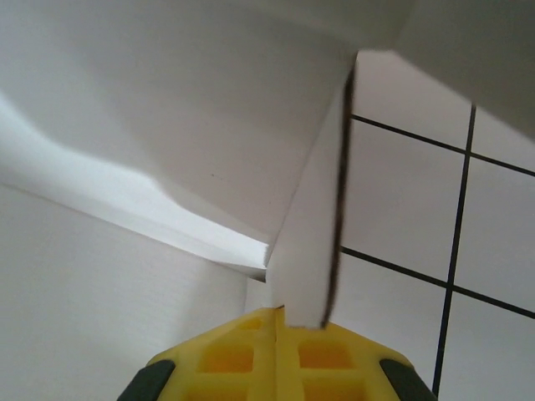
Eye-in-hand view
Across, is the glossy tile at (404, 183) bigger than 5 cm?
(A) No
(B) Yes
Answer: B
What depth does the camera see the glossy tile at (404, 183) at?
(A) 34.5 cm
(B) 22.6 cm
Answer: B
